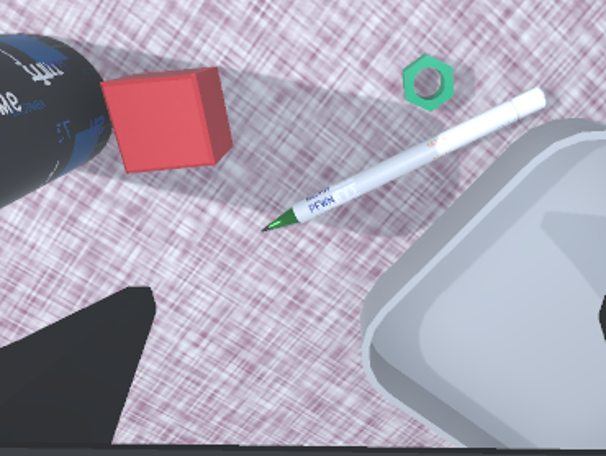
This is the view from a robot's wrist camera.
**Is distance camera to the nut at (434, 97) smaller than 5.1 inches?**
No.

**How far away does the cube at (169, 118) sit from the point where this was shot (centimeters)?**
18.4 centimeters.

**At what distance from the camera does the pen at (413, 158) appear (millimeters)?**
204 millimeters.

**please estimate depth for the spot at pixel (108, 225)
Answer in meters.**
0.239 meters.

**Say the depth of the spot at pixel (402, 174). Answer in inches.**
8.2 inches.

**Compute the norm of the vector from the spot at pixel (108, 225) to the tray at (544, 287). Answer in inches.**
8.1 inches.

